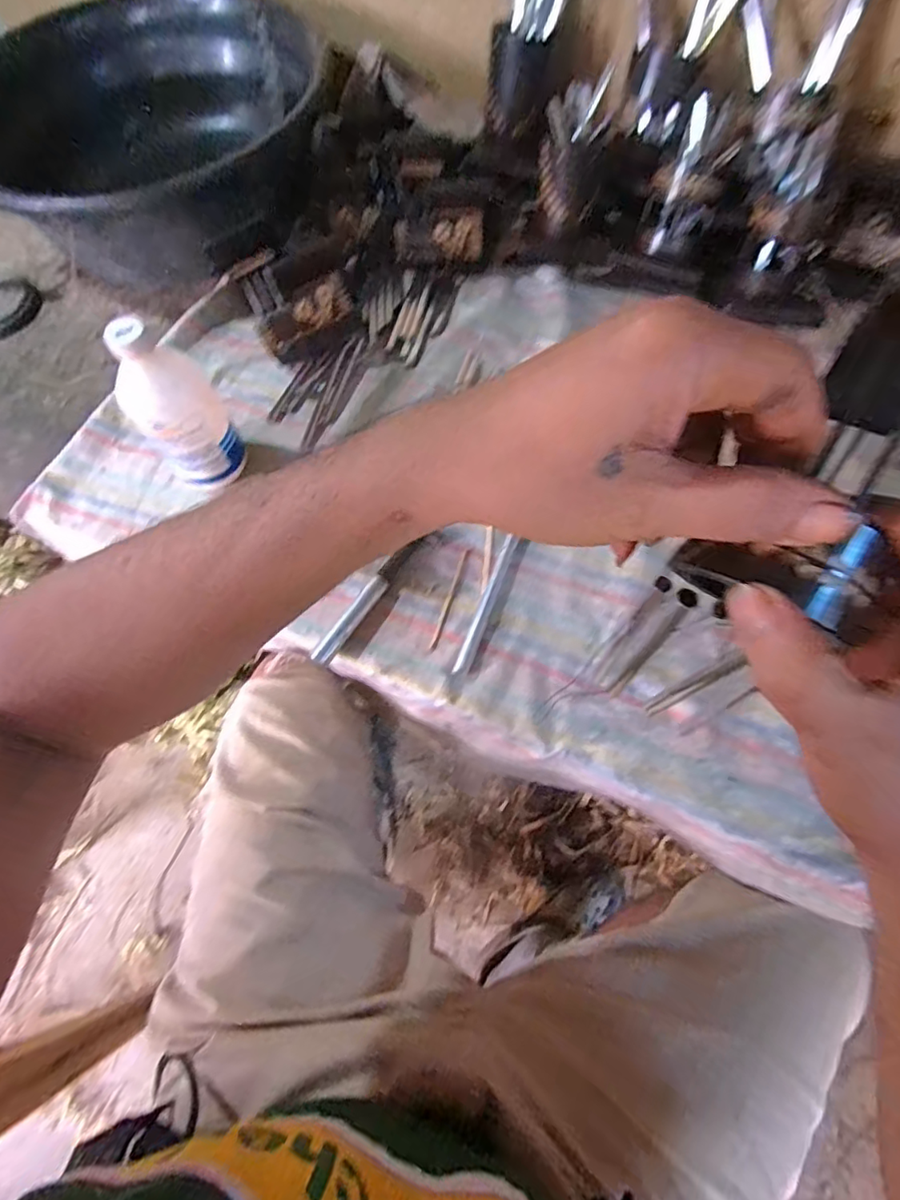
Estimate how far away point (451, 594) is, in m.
0.502
